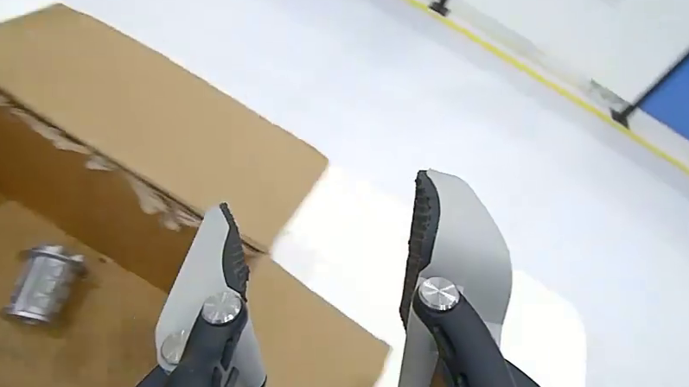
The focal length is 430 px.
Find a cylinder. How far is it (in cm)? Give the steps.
Position in the image: (44, 284)
Opposite edges: (33, 323), (62, 246)
Apparent size = √((62 − 33)² + (323 − 246)²) = 82 px
Real size ≈ 6.6 cm
Distance = focal length × real size ÷ apparent size = 430 × 6.6 ÷ 82 = 34.6 cm
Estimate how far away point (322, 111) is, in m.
1.724
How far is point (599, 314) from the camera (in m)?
1.588
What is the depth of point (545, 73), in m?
2.715
